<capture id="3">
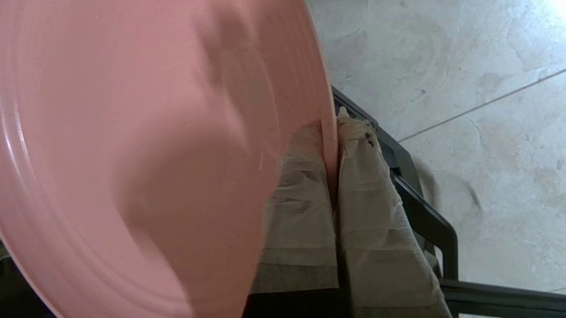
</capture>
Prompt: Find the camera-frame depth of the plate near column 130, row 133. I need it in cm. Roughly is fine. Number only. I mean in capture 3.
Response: 20

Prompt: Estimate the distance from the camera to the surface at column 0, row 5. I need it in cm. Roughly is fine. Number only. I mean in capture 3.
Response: 18

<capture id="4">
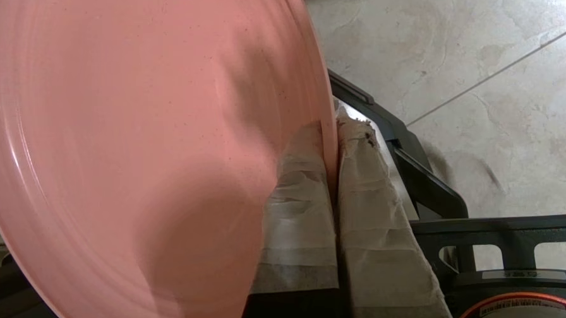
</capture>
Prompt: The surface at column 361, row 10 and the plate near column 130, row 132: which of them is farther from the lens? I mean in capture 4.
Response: surface at column 361, row 10

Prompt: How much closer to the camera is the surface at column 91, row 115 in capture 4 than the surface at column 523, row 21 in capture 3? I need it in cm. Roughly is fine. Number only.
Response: 35

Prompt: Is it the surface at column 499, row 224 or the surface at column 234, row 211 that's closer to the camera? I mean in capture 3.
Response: surface at column 234, row 211

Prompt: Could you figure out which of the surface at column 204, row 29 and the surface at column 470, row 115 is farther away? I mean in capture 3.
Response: surface at column 470, row 115

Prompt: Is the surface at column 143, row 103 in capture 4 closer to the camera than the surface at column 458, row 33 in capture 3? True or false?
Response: true

